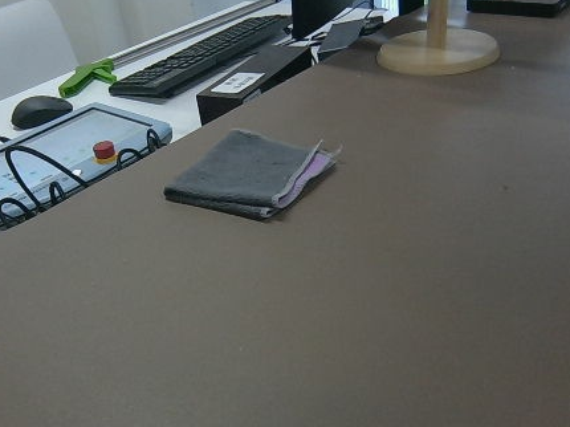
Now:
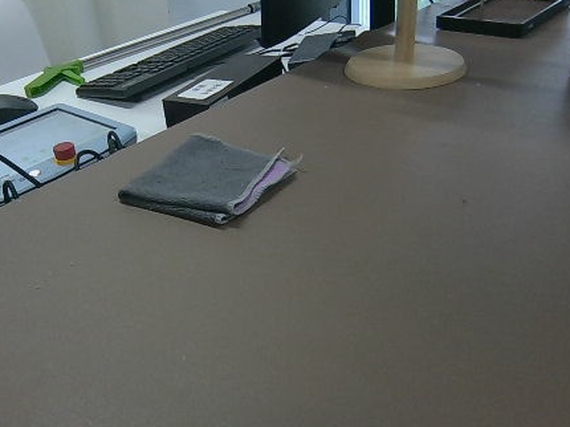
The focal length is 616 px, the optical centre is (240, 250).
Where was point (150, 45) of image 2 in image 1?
[177, 40]
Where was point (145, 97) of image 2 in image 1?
[176, 92]
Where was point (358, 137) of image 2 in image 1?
[395, 126]
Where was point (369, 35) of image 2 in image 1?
[399, 21]
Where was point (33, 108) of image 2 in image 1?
[69, 108]
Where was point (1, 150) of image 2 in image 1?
[45, 151]
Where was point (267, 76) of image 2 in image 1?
[298, 67]
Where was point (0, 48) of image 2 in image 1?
[29, 49]
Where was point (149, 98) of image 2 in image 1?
[180, 94]
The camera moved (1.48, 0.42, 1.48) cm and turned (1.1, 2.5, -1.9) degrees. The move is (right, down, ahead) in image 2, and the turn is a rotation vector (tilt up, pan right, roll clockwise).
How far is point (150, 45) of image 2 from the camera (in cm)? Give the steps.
Match in image 1: (177, 40)
Lens distortion: small
Without the rotation = (177, 40) rotated by (-1.1, -2.5, 1.9) degrees = (157, 50)
Parallax in x = 157 - 150 = 7 px, too small to triangulate
Depth by eye ~ 138.0 cm
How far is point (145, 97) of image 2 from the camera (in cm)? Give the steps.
Match in image 1: (176, 92)
Lens distortion: small
Without the rotation = (176, 92) rotated by (-1.1, -2.5, 1.9) degrees = (154, 101)
Parallax in x = 154 - 145 = 9 px, too small to triangulate
Depth by eye ~ 108.7 cm
